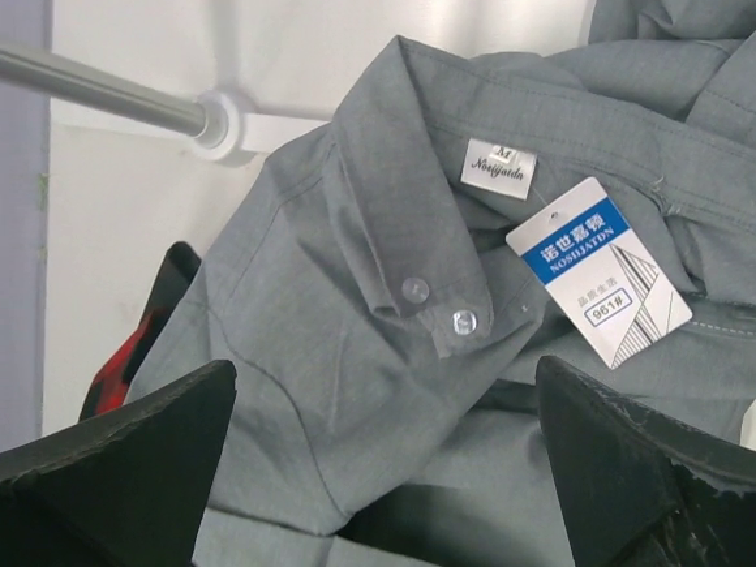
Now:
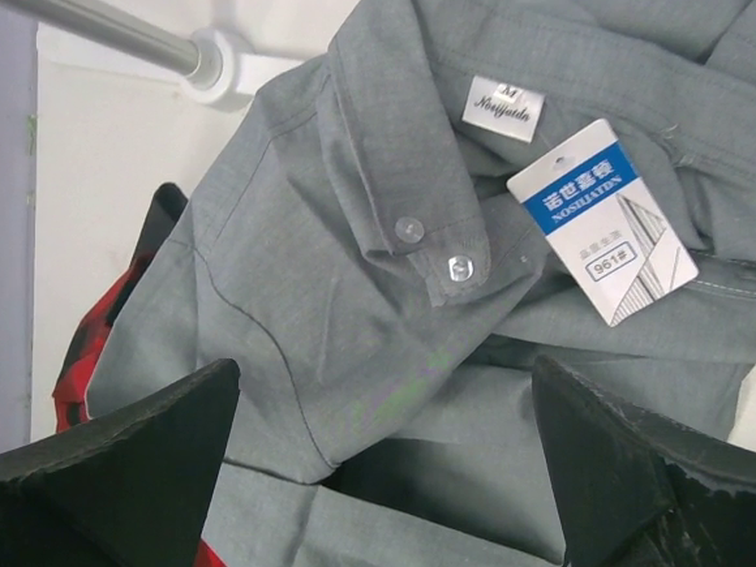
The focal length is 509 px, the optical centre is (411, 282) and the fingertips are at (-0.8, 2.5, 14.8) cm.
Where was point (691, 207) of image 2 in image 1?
[681, 253]
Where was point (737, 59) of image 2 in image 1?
[715, 114]
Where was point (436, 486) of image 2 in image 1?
[449, 533]
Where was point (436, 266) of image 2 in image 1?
[441, 321]
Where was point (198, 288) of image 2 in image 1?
[212, 346]
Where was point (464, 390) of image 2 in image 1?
[473, 436]
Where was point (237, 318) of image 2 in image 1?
[251, 373]
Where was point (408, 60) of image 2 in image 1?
[408, 129]
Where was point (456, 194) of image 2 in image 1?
[458, 253]
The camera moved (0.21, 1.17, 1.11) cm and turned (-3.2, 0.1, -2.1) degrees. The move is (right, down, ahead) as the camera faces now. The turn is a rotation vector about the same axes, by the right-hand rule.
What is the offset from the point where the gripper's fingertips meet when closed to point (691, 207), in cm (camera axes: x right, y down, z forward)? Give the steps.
In image 1: (681, 253)
Lens distortion: small
Without the rotation = (681, 253) rotated by (3.2, -0.1, 2.1) degrees = (682, 234)
Shift in y = 234 - 207 = 27 px
Pixels from centre = 234 - 282 = -48 px
Depth = (focal length * move down - pixels from centre * move ahead) / shift = (509 * 1.17 - (-48) * 1.11) / 27 = (595.53 - (-53.28)) / 27 = 648.81 / 27 = 24.0 cm
Right of the camera = (x - centre x) * depth / focal length = (691 - 411) * 24.0 / 509 = 13.2 cm
Down from the camera = (y - centre y) * depth / focal length = (207 - 282) * 24.0 / 509 = -3.5 cm
From the fingertips = (right, down, depth) - fingertips = (13.2, -3.5, 24.0) - (-0.8, 2.5, 14.8) = (14.0, -6.0, 9.2) cm
Between the fingers? no
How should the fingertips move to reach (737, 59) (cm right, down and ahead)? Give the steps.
In image 1: (715, 114)
Lens distortion: small
Without the rotation = (715, 114) rotated by (3.2, -0.1, 2.1) degrees = (726, 94)
Shift in y = 94 - 59 = 35 px
Pixels from centre = 94 - 282 = -188 px
Depth = (focal length * move down - pixels from centre * move ahead) / shift = (509 * 1.17 - (-188) * 1.11) / 35 = (595.53 - (-208.68)) / 35 = 804.21 / 35 = 23.0 cm
Right of the camera ~ 14.9 cm
Down from the camera ~ -10.2 cm
From the fingertips = (right, down, depth) - fingertips = (14.9, -10.2, 23.0) - (-0.8, 2.5, 14.8) = (15.7, -12.7, 8.2) cm
Between the fingers? no
